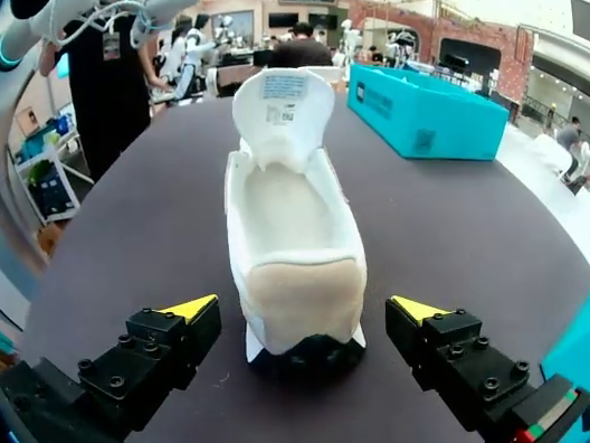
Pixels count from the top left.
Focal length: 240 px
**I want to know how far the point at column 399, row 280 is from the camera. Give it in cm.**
21 cm or so.

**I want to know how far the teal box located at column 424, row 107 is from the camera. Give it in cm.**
33 cm or so.

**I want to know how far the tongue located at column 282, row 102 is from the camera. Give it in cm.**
17 cm or so.

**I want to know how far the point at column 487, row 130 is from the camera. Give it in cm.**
36 cm or so.

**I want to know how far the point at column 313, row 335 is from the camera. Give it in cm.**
11 cm or so.

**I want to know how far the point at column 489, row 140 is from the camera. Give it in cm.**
38 cm or so.

